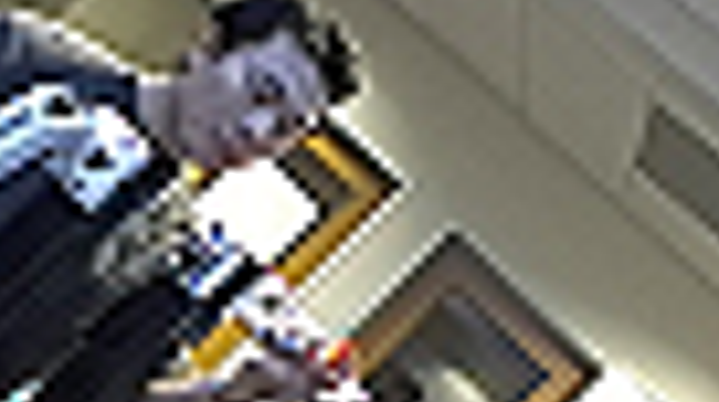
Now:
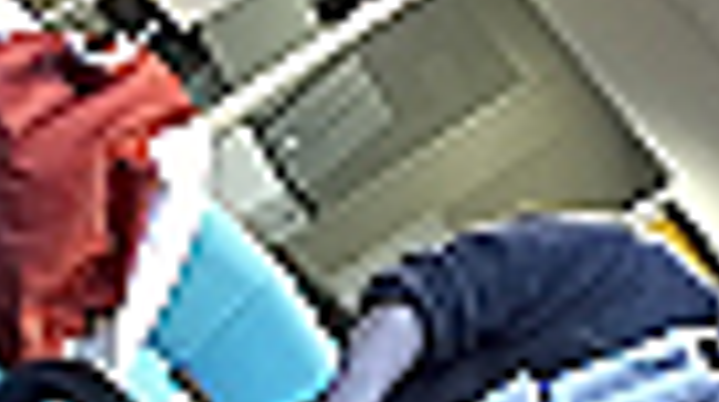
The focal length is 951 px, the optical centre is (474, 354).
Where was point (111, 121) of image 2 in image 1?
out of view
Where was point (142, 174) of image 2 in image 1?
out of view
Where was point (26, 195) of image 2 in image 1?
out of view
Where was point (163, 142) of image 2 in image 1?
out of view
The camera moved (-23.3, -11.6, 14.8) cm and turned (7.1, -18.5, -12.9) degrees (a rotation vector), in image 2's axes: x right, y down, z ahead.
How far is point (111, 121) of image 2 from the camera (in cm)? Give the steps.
In image 1: out of view, so can't triangulate
Estimated depth ≈ 152.9 cm
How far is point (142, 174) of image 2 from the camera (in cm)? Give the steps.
In image 1: out of view, so can't triangulate
Estimated depth ≈ 159.5 cm
